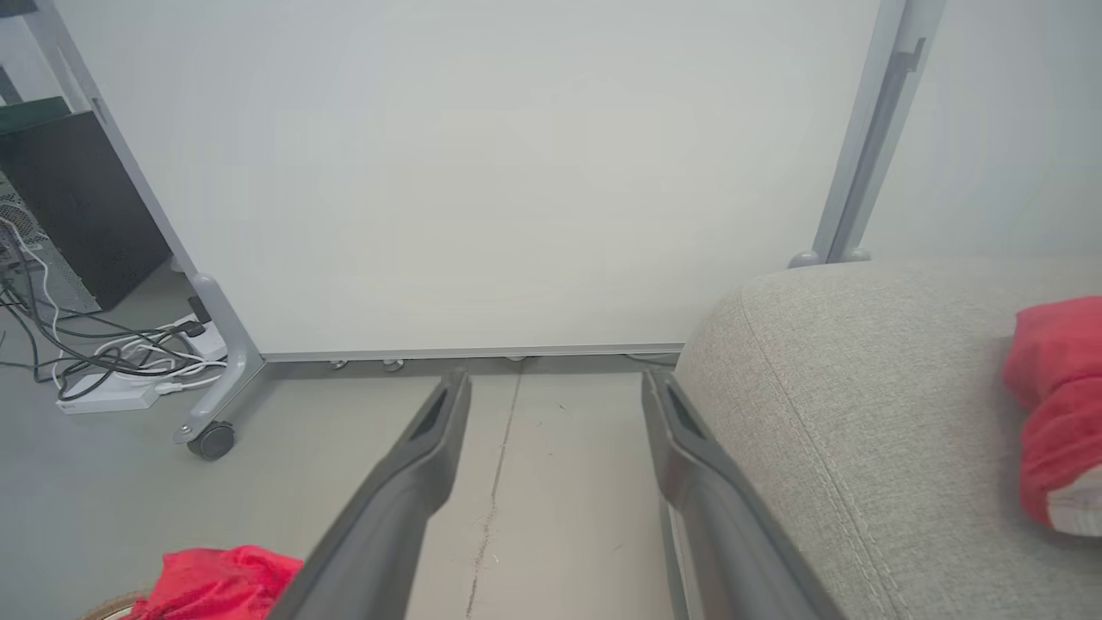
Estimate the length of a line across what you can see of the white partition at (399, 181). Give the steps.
True span ≈ 95.3 cm
Opposite edges: (148, 181), (831, 181)
Span in the image = 831 − 148 = 683 px
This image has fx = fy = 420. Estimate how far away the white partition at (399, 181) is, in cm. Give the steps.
Distance from the camera = focal length × true span / span in the image = 420 × 95.3 / 683 = 58.6 cm
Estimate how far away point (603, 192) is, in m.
0.579
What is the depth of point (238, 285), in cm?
68.7
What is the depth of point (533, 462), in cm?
64.1
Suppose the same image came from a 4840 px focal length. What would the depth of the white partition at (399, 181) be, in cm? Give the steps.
Distance from the camera = focal length × true span / span in the image = 4840 × 95.3 / 683 = 675.3 cm
